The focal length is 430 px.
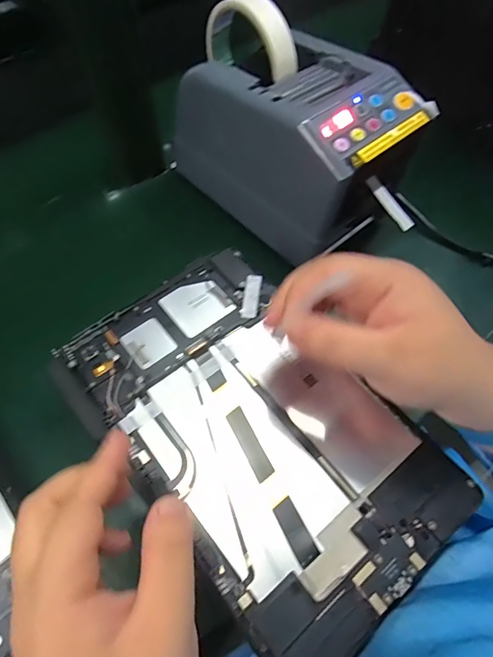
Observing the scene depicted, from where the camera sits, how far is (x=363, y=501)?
0.242 m

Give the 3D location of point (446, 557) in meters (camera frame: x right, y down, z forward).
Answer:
(0.125, 0.143, 0.265)

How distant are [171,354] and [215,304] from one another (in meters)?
0.051

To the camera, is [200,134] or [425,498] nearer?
[425,498]

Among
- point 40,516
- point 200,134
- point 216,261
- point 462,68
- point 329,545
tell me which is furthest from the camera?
point 462,68

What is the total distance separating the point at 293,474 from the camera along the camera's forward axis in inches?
9.87

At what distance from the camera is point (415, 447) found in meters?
0.258

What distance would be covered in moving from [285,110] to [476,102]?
309 mm

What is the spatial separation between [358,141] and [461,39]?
0.282m

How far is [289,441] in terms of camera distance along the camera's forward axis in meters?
0.261

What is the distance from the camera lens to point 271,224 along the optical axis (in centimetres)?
37.0

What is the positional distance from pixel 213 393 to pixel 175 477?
56mm

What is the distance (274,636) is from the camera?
210mm

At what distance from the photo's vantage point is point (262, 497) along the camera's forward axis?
244 millimetres

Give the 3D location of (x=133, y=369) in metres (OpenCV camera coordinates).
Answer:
(-0.074, 0.027, 0.280)

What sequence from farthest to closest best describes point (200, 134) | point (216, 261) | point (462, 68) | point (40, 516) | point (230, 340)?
point (462, 68)
point (200, 134)
point (216, 261)
point (230, 340)
point (40, 516)

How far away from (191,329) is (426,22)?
1.461 feet

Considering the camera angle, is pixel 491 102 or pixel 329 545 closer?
pixel 329 545

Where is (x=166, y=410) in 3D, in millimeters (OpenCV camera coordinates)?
(-50, 52, 270)

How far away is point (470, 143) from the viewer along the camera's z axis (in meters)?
0.507

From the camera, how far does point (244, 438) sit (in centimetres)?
26.2

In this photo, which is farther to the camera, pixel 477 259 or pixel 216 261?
pixel 477 259

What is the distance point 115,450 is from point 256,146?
0.247 meters
